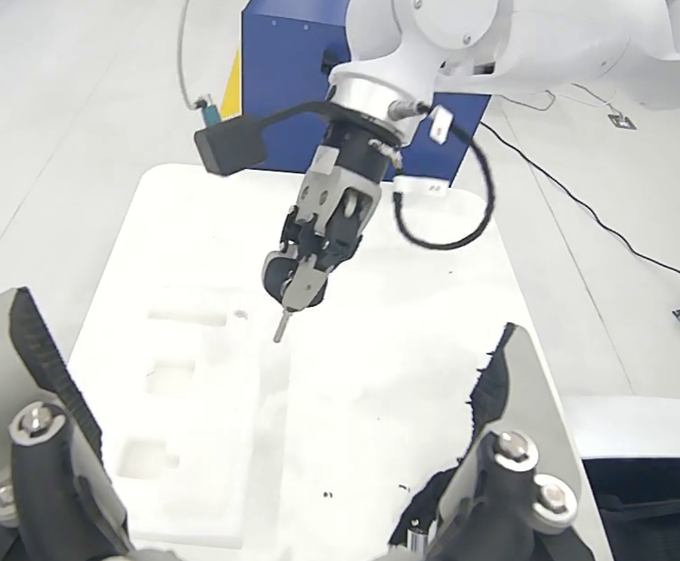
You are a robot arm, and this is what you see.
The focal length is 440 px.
Depth of the spot at pixel 295,339 from the viewer? Answer in a sentence.
From the lens, the spot at pixel 295,339 is about 548 millimetres away.

the depth at the spot at pixel 80,315? Answer in a sentence.
In this image, the depth of the spot at pixel 80,315 is roughly 1166 millimetres.

Based on this photo, what's the distance between the spot at pixel 134,558 and the spot at pixel 369,201? Answer in a sentence.
Taking depth into account, the spot at pixel 134,558 and the spot at pixel 369,201 are 298 millimetres apart.

Estimate how far from the lens the spot at pixel 124,78 is. Answer in a sentence.
The spot at pixel 124,78 is at a depth of 2020 millimetres.

Out of the spot at pixel 332,240 and the spot at pixel 134,558, which is closer in? Answer in a sentence.
In the depth comparison of the spot at pixel 332,240 and the spot at pixel 134,558, the closer one is the spot at pixel 134,558.

Can you estimate how far the spot at pixel 295,339 is from the spot at pixel 332,240? Answer in a sentence.
The straight-line distance between the spot at pixel 332,240 and the spot at pixel 295,339 is 251 millimetres.

Looking at this photo, is the spot at pixel 564,524 farther from the camera than the spot at pixel 369,201?
no

